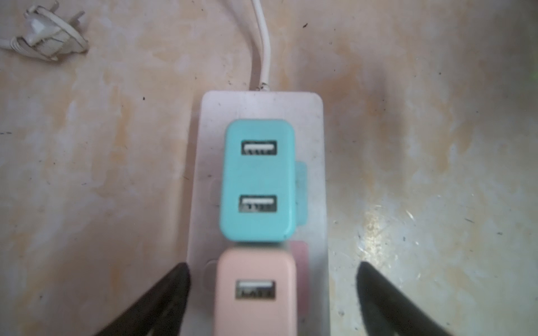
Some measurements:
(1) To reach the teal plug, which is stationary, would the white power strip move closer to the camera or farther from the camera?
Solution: Closer
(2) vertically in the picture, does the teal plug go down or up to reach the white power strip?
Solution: Up
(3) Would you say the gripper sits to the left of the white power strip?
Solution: Yes
